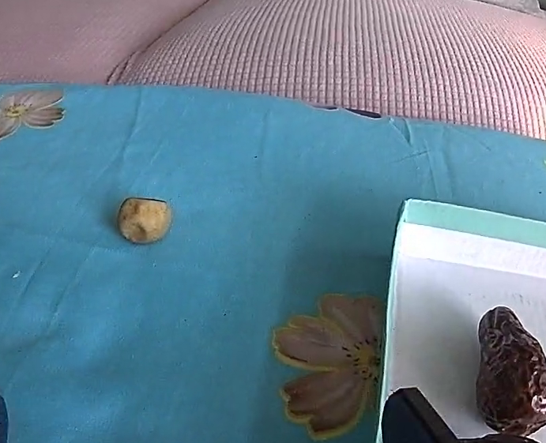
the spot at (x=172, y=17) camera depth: 663 mm.
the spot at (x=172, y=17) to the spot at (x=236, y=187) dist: 501 mm.
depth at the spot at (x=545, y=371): 147 mm.
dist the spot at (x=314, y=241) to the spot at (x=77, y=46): 401 mm.
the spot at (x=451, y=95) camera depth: 392 mm.
